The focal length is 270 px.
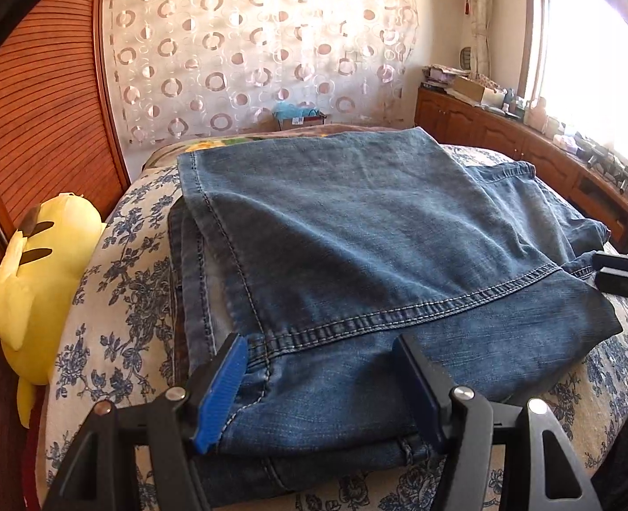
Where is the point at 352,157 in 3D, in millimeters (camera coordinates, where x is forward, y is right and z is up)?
(221, 33, 84)

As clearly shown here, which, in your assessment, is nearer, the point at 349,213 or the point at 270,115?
the point at 349,213

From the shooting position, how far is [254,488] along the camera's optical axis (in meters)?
0.07

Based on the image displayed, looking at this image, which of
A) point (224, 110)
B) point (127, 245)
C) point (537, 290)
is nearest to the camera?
point (537, 290)

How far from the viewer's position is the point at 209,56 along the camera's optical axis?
1372 mm

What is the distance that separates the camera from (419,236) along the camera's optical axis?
17.2 cm

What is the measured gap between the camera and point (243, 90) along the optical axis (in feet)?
5.29

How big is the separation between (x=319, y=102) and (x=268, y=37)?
0.64m

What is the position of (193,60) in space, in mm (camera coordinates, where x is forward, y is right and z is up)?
(1356, -821, 1327)

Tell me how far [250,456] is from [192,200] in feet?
0.52

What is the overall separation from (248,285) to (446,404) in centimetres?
10.9

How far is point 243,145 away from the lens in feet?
0.68

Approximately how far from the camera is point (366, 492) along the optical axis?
0.09m

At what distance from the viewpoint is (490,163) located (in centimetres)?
39.2

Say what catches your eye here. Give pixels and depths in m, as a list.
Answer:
- bed (116, 311): 0.155 m

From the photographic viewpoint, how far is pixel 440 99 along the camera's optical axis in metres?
1.65

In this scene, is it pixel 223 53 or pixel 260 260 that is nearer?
pixel 260 260

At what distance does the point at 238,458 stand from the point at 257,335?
58 mm
